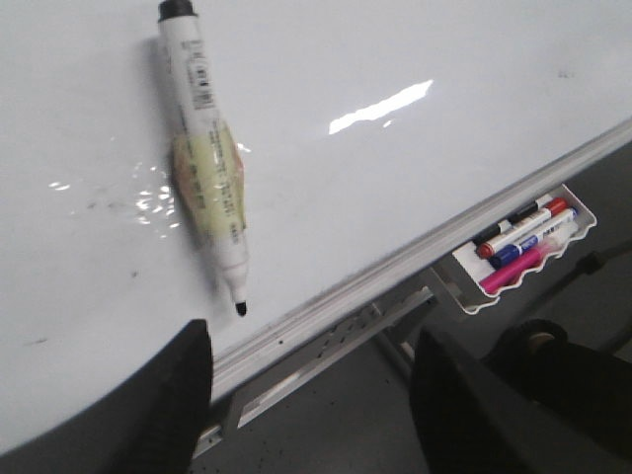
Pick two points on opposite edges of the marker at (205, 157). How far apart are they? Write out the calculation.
Physical size ≈ 2.6 cm
Edges: (174, 161), (236, 154)
Size in the image = √((236 - 174)² + (161 - 154)²) = 62 px
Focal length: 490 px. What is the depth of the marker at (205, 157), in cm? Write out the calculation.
Distance from the camera = focal length · physical size / size in the image = 490 · 2.6 / 62 = 20.5 cm
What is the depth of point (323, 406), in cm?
110.6
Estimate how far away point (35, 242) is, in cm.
18.8
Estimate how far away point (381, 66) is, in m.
0.270
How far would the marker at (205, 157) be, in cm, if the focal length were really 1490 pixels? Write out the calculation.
Distance from the camera = focal length · physical size / size in the image = 1490 · 2.6 / 62 = 62.5 cm
